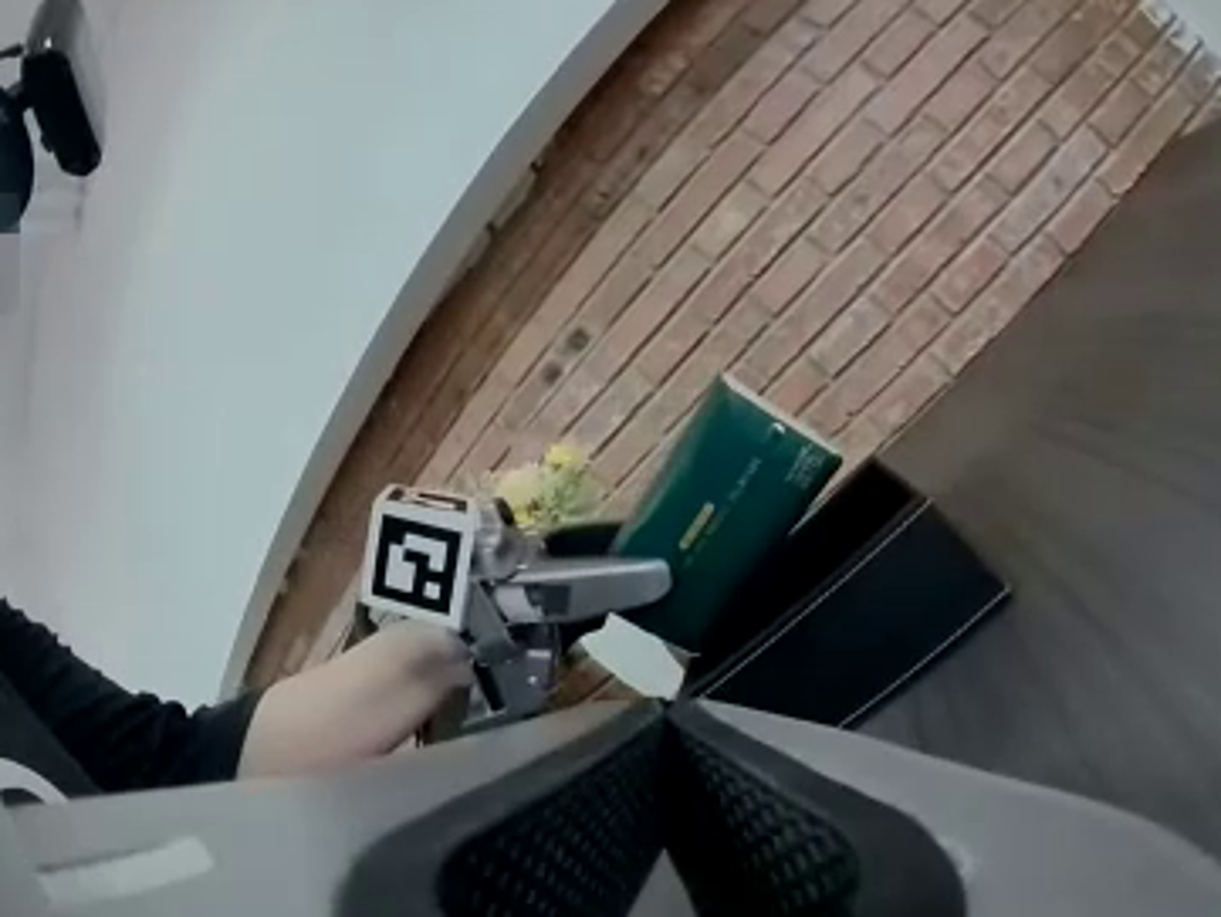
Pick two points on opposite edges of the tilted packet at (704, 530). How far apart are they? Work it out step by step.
Physical size ≈ 14.6 cm
Endpoints: (643, 623), (780, 417)
Size in pixels = √((780 − 643)² + (623 − 417)²) = 247 px
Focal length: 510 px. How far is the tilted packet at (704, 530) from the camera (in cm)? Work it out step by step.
Distance = focal length × physical size / size in pixels = 510 × 14.6 / 247 = 30.1 cm
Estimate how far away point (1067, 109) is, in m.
0.508
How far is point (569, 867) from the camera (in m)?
0.070
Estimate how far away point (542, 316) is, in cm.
76.7
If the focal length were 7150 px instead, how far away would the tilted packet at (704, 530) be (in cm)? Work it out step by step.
Distance = focal length × physical size / size in pixels = 7150 × 14.6 / 247 = 422.6 cm
